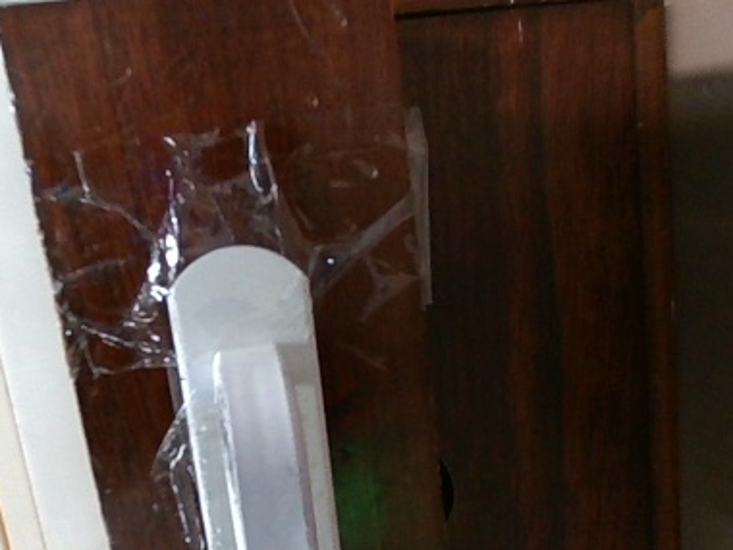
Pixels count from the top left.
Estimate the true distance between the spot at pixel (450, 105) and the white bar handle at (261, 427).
around 15.9 cm

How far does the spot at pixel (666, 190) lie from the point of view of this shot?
around 27.7 cm

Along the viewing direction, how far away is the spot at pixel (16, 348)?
around 24.7 cm

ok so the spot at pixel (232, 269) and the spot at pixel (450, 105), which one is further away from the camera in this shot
the spot at pixel (450, 105)

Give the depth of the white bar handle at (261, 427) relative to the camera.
around 13.8 cm

